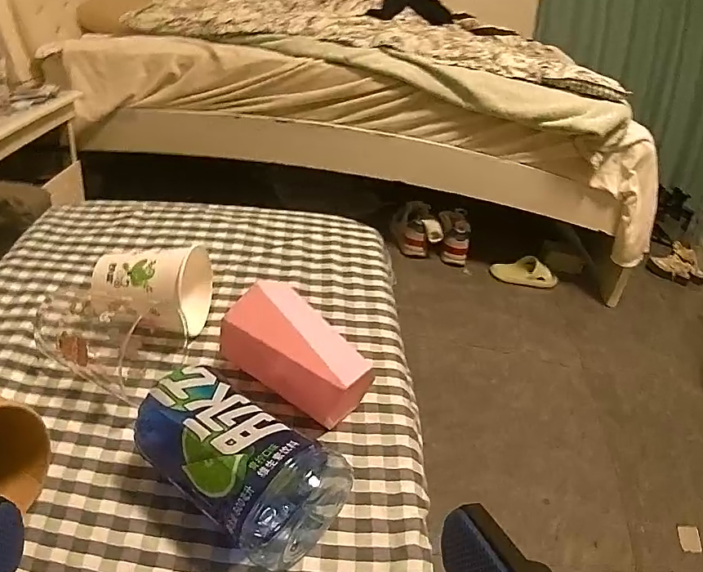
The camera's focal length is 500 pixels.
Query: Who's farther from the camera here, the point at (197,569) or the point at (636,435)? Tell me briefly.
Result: That would be the point at (636,435).
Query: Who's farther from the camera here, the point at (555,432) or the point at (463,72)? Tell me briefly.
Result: That would be the point at (463,72).
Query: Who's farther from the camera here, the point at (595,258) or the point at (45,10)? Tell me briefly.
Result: That would be the point at (595,258).
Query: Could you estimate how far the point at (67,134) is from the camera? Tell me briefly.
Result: Roughly 1.28 metres.
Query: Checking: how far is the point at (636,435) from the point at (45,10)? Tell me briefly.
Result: Approximately 2.18 metres.
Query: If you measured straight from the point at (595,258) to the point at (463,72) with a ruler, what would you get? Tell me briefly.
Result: Approximately 0.86 metres.
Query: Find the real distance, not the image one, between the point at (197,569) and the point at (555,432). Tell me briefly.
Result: Approximately 1.06 metres.
